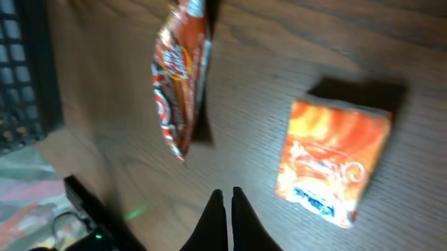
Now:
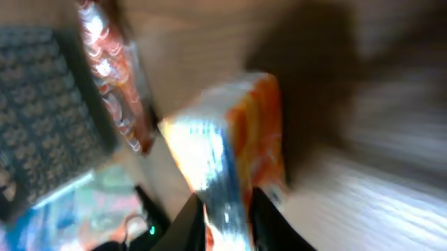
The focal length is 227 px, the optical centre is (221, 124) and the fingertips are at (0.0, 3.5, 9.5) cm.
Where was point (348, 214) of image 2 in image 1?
out of view
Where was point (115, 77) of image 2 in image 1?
[178, 70]
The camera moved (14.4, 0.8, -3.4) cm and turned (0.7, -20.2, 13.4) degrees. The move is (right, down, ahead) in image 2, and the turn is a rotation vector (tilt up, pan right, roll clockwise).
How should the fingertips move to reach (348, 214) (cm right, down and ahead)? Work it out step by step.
Match in image 1: out of view, so can't triangulate
Depth by eye ≈ 9.6 cm
Right of the camera = (x - centre x) · depth / focal length = (348 - 221) · 9.6 / 227 = 5.4 cm
Down from the camera = (y - centre y) · depth / focal length = (214 - 124) · 9.6 / 227 = 3.8 cm
Offset = (right, down, depth) - fingertips = (5.4, 3.8, 9.6) - (0.0, 3.5, 9.5) = (5.4, 0.3, 0.1) cm
Would closing now pinch that exact spot? no
